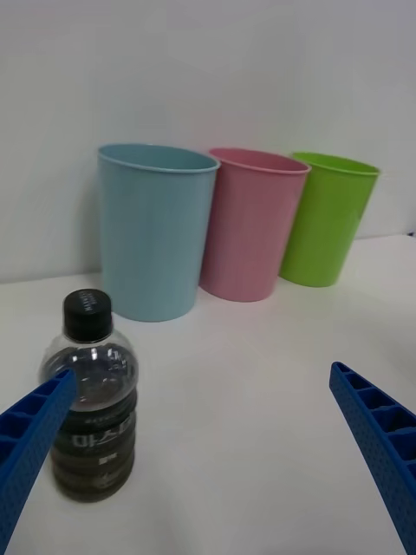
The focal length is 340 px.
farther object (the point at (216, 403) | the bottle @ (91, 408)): point at (216, 403)
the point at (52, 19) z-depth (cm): 41
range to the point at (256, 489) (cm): 30
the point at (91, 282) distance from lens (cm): 57
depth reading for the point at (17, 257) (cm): 52
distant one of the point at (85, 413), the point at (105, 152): point at (105, 152)
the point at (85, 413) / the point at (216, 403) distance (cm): 19
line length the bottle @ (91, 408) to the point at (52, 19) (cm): 45
